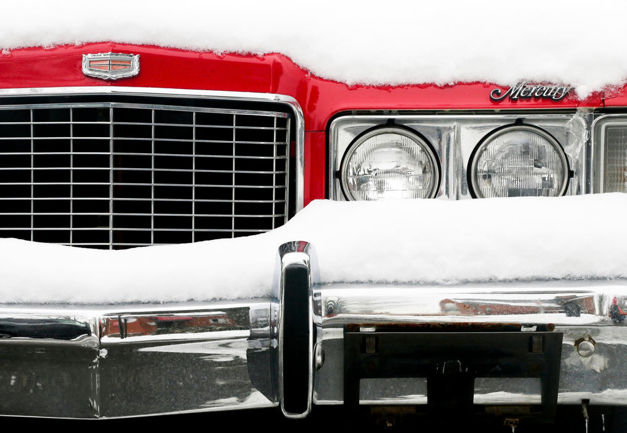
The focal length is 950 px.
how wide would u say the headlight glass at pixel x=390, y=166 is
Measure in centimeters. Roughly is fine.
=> My estimate is 15 centimeters.
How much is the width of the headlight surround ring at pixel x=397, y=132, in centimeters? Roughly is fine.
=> Close to 15 centimeters.
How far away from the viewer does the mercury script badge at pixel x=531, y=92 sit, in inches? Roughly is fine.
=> Maybe 58 inches.
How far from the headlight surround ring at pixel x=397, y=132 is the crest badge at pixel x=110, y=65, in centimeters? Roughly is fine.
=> Best guess: 45 centimeters.
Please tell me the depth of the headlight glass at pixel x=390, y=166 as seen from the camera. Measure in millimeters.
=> It's about 1492 millimeters away.
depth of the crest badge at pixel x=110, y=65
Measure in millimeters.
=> That's 1445 millimeters.
